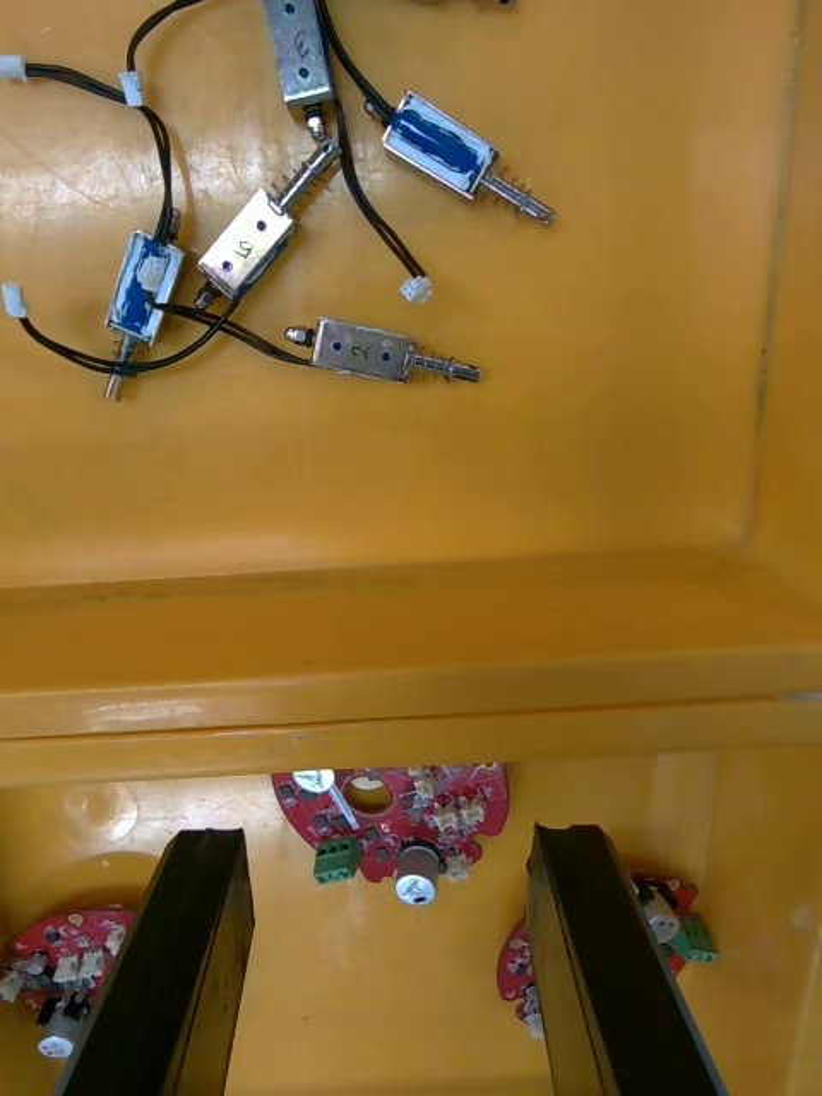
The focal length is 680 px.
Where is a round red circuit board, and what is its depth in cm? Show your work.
Position in the image: (452, 812)
Edges: (295, 828), (505, 819)
Apparent size = √((505 − 295)² + (828 − 819)²) = 210 px
Real size ≈ 8.4 cm
Distance = focal length × real size ÷ apparent size = 680 × 8.4 ÷ 210 = 27.2 cm
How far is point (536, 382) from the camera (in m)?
0.22
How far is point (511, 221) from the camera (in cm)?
20.5
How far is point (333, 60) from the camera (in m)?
0.19
